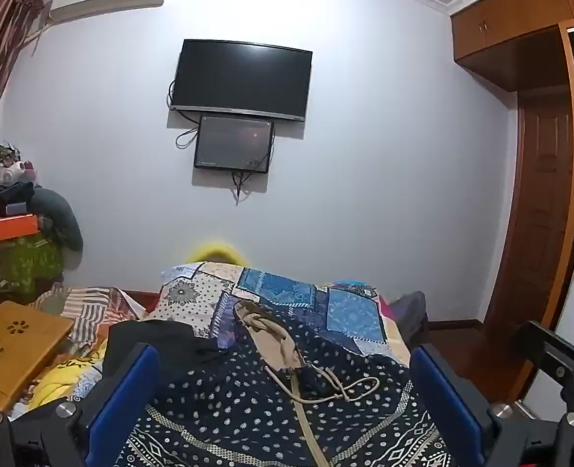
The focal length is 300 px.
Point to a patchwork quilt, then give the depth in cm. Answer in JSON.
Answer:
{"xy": [283, 298], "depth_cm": 92.3}

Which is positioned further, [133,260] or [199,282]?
[133,260]

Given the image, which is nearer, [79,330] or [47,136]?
[79,330]

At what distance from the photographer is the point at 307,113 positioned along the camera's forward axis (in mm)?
1606

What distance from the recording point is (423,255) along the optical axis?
6.217 ft

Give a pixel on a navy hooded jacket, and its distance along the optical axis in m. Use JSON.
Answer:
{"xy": [263, 440], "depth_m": 0.367}

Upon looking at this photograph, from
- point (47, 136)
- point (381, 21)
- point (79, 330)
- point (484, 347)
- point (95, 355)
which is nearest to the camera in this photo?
point (95, 355)

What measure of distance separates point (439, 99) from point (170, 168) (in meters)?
1.778

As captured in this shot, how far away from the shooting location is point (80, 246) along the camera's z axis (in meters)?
1.474

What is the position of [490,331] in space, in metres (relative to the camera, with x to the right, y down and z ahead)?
(1.659, 0.746, 1.914)

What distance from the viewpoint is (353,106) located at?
1.638 meters

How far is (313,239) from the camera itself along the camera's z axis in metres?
1.743

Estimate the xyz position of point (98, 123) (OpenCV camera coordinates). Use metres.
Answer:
(-1.078, -0.665, 1.400)

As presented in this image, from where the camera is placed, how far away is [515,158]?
73.00 inches

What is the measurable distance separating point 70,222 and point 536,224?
9.912 feet

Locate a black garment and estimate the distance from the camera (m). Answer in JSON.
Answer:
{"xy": [167, 342], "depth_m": 0.561}

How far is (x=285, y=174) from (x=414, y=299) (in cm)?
104.4

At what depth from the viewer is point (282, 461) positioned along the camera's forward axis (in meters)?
0.313

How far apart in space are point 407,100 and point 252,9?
1.123m

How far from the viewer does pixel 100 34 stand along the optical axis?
1.282m
